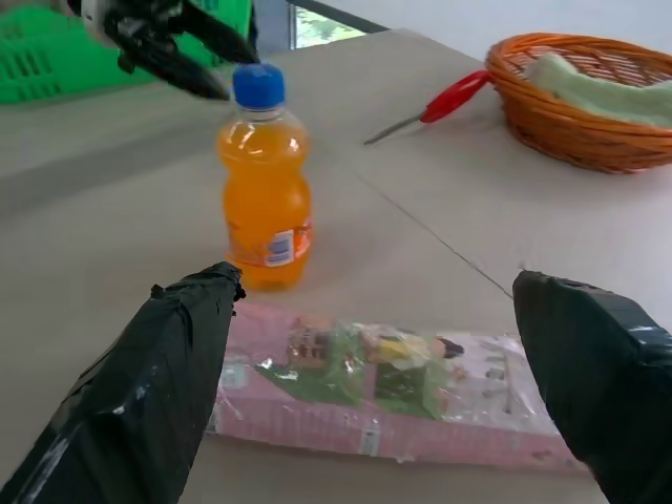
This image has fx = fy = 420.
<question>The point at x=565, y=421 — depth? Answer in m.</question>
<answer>About 0.078 m</answer>
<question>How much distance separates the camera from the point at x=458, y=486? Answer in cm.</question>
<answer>About 22.6 cm</answer>
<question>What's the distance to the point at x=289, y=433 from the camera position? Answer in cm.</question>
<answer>About 22.0 cm</answer>
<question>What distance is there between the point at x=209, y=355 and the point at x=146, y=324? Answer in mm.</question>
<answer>About 18 mm</answer>
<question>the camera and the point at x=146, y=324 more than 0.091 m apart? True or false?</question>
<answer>False</answer>
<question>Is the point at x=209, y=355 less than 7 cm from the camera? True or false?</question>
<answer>False</answer>
